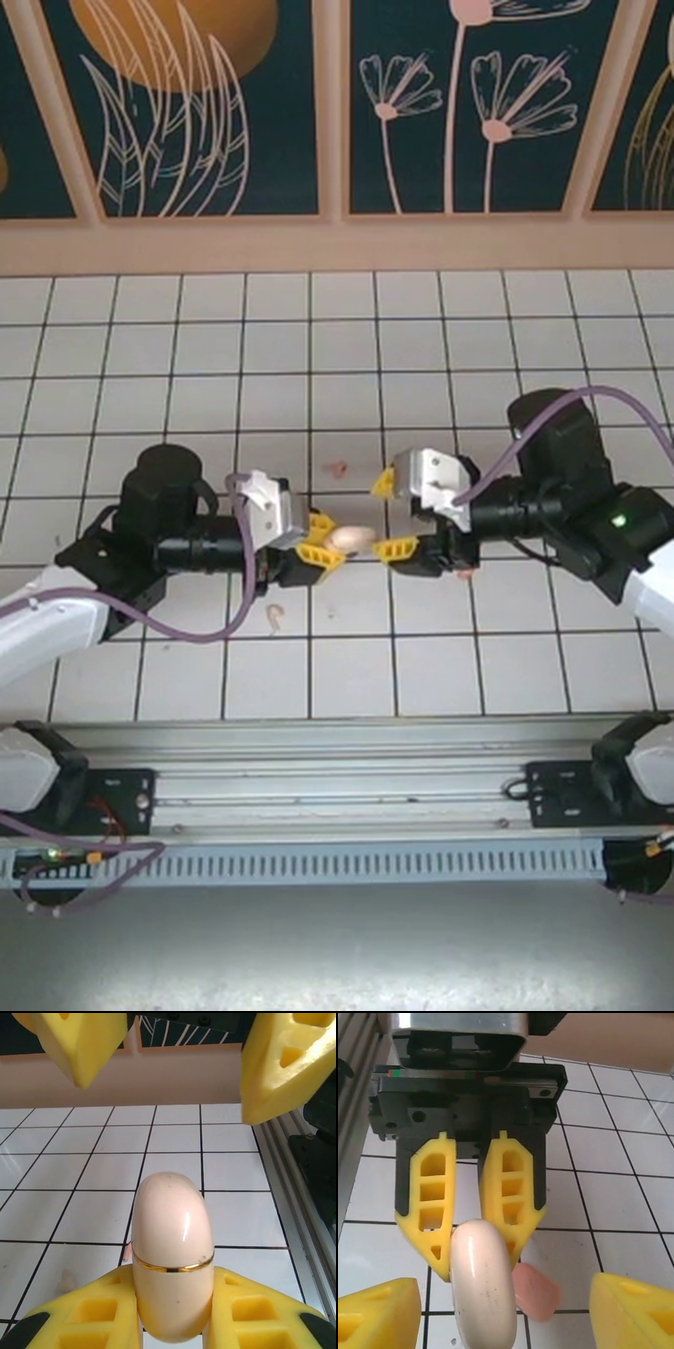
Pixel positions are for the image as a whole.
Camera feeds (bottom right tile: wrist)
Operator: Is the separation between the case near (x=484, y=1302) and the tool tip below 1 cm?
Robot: No.
